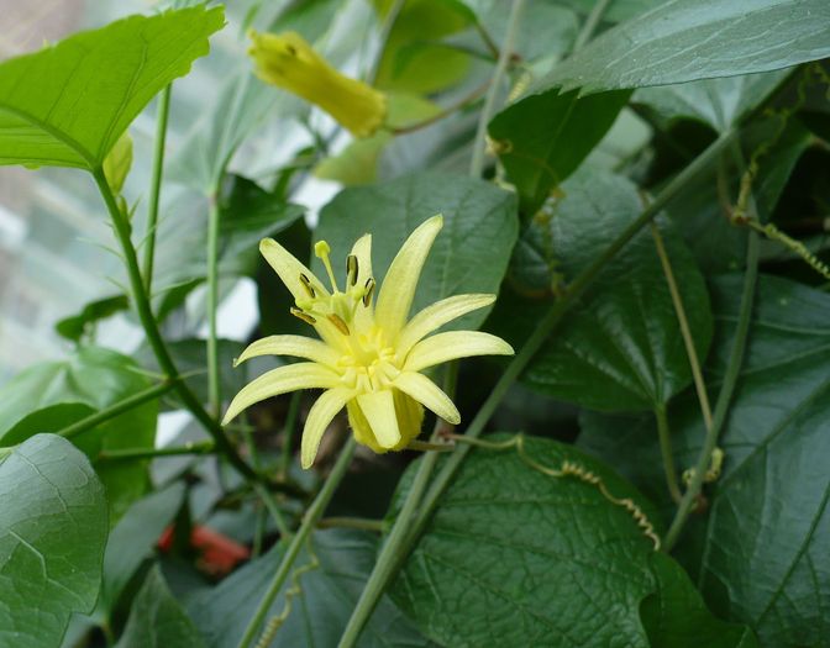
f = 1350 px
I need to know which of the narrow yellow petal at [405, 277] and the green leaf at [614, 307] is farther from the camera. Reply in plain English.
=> The green leaf is farther.
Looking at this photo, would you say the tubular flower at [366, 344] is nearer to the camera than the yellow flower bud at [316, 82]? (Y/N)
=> Y
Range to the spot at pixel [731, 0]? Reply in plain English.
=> The depth is 24 centimeters.
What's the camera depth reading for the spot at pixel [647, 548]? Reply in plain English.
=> Looks like 27 centimeters.
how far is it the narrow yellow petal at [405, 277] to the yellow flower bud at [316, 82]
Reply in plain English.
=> About 11 centimeters apart.
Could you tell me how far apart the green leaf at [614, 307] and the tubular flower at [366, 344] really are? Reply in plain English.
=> 7 centimeters or so.
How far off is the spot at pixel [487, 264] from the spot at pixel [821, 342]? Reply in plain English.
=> Looks like 8 centimeters.
